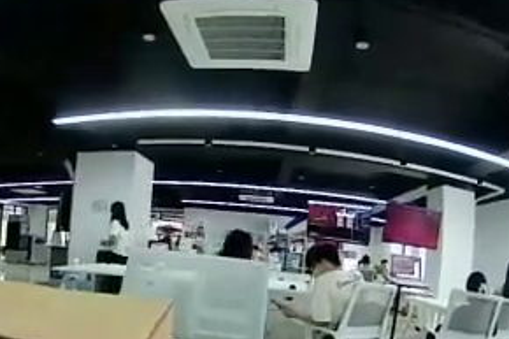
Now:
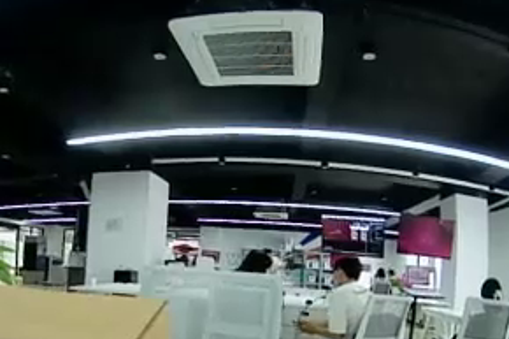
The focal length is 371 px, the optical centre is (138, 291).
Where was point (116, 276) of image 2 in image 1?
[99, 256]
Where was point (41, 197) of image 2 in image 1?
[24, 176]
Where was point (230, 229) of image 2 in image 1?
[214, 211]
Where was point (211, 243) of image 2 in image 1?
[195, 224]
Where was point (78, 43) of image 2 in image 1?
[67, 22]
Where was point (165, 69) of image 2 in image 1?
[155, 50]
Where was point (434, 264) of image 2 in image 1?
[419, 254]
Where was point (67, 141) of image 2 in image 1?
[53, 120]
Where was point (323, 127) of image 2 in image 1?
[312, 113]
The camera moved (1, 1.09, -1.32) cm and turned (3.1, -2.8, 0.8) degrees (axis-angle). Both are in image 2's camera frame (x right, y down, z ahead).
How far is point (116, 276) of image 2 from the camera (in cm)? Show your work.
Same point in image 1: (99, 256)
Lens distortion: small
With the camera's turn undone = (99, 256) rotated by (-3.1, 2.8, -0.8) degrees = (117, 277)
Shift in x = 117 - 116 = 1 px, too small to triangulate
Depth by eye ~ 535.3 cm
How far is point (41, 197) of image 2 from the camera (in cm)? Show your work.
Same point in image 1: (24, 176)
Lens distortion: too large to triangulate
Depth by eye ~ 505.6 cm
